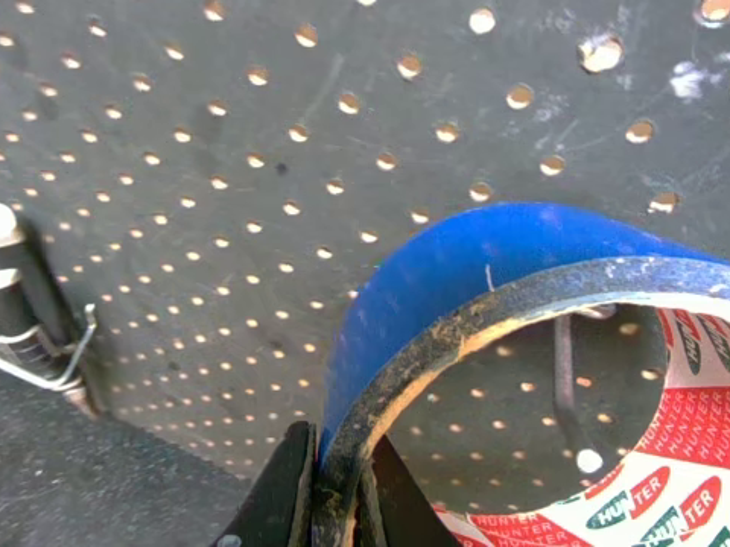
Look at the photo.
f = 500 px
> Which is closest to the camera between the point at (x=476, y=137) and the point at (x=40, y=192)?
the point at (x=476, y=137)
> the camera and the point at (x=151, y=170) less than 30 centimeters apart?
yes
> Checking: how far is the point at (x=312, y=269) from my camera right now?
17.3 centimeters
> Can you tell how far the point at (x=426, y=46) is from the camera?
11.8 centimeters
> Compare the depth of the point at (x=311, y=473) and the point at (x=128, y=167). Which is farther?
the point at (x=128, y=167)
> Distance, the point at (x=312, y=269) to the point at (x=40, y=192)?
12.4 centimeters
